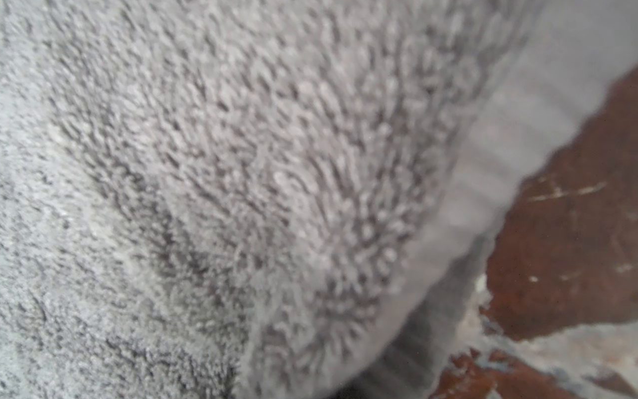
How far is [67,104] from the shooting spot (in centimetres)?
7.2

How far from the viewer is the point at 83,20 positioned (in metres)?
0.07

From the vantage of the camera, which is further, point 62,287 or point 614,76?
point 62,287

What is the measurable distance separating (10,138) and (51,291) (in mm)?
44

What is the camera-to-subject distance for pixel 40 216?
88 mm

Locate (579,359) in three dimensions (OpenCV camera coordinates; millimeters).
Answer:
(60, 35, 89)

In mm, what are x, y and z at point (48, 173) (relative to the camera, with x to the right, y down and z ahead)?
(-71, -6, 81)

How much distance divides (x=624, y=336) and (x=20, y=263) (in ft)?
0.53

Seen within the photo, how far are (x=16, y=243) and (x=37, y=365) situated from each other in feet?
0.13

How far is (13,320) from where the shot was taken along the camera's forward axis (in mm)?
104

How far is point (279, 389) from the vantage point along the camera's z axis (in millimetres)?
76

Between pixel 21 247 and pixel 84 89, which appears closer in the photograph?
pixel 84 89

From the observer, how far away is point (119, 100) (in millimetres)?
70

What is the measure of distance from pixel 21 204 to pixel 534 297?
0.14 m

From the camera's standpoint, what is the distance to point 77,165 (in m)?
0.08

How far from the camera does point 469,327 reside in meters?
0.10

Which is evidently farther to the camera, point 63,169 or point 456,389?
point 456,389

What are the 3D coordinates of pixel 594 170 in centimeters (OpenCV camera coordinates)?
(5.9, -0.6, 8.0)

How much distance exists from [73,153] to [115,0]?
3.6 cm

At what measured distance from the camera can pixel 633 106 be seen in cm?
7.6

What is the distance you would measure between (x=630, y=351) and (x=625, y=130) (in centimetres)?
4.6
